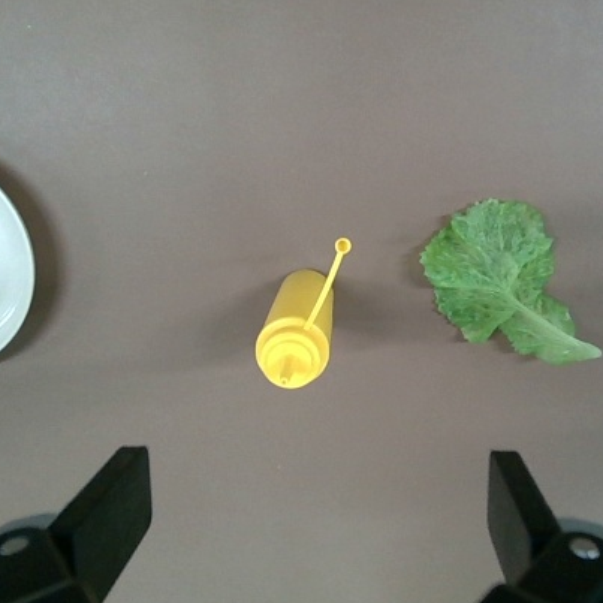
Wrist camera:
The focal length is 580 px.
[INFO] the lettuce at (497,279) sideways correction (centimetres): right by 12.7
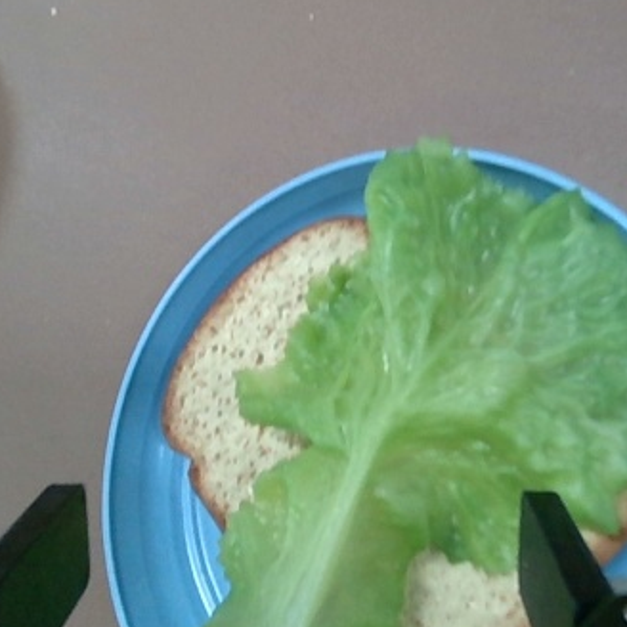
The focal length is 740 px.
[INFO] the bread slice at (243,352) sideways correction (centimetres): left by 2.6
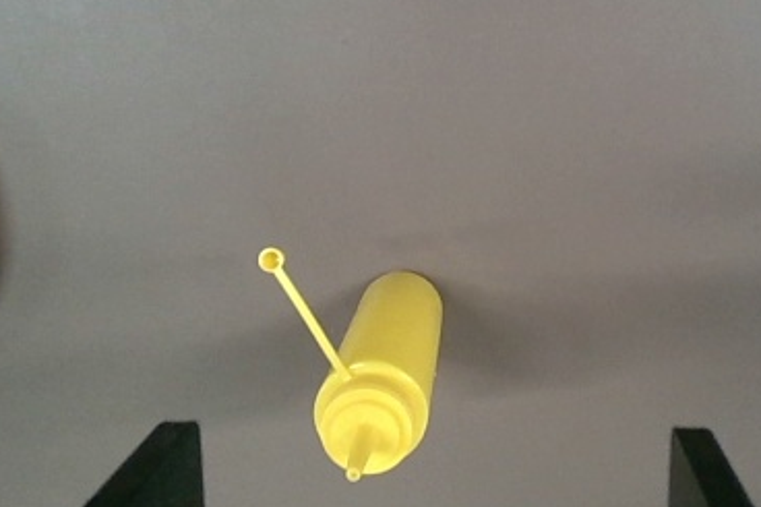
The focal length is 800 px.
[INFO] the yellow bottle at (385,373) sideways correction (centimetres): left by 3.3
